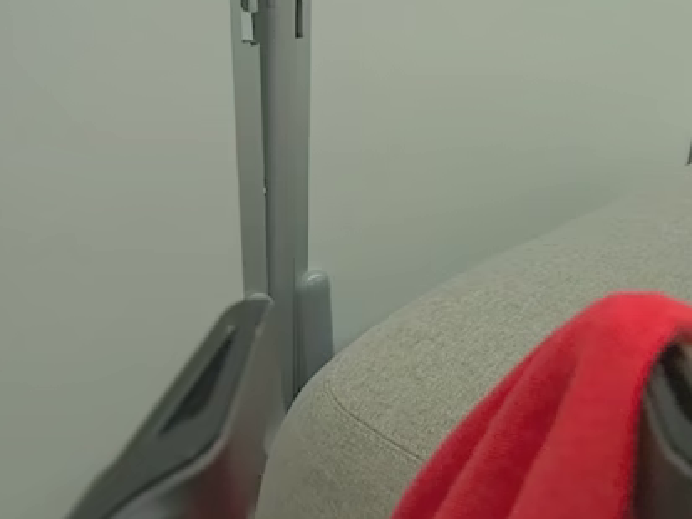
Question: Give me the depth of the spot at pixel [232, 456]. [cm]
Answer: Seen from the camera, the spot at pixel [232, 456] lies at a depth of 8.4 cm.

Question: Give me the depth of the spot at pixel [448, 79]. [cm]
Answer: Seen from the camera, the spot at pixel [448, 79] lies at a depth of 88.3 cm.

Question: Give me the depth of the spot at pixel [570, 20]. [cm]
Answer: Seen from the camera, the spot at pixel [570, 20] lies at a depth of 102.1 cm.

